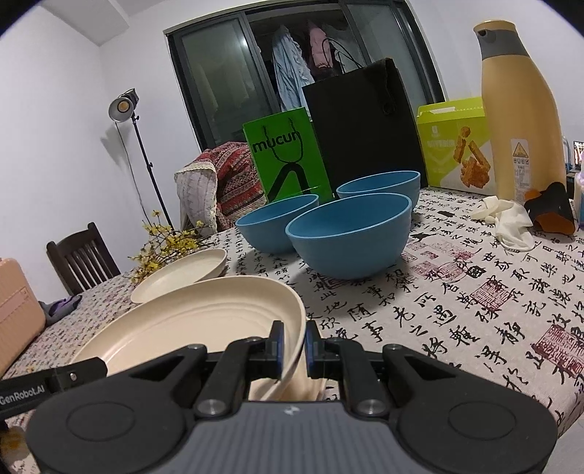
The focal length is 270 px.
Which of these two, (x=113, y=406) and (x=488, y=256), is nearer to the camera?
(x=113, y=406)

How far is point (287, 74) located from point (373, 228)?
9.298ft

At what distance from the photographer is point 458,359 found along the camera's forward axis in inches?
6.34

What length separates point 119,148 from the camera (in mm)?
1649

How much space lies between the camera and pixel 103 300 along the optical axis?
0.58m

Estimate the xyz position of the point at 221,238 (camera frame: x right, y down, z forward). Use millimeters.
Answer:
(-200, -69, 741)

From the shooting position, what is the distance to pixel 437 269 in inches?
10.71

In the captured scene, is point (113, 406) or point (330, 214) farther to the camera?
point (330, 214)

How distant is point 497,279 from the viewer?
21.5 centimetres

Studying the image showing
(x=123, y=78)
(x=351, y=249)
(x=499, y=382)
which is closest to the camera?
(x=499, y=382)

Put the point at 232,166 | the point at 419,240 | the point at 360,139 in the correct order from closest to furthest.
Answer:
1. the point at 419,240
2. the point at 360,139
3. the point at 232,166

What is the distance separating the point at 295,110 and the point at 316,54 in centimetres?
233.5

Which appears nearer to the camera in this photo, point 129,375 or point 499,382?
point 129,375

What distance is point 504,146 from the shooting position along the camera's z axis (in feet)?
0.96

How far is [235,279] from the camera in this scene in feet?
0.71

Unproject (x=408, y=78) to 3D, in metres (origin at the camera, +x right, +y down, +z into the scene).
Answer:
(1.131, -1.809, 2.015)

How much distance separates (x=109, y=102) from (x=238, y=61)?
3.688 feet

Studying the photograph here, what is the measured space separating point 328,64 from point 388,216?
8.984 ft

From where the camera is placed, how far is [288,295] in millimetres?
176

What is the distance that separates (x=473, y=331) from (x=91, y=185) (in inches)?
70.54

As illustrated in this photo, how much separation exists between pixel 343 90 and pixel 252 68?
176.7cm

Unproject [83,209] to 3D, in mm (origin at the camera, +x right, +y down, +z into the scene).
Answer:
(-1128, -293, 1118)

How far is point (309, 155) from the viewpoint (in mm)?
677
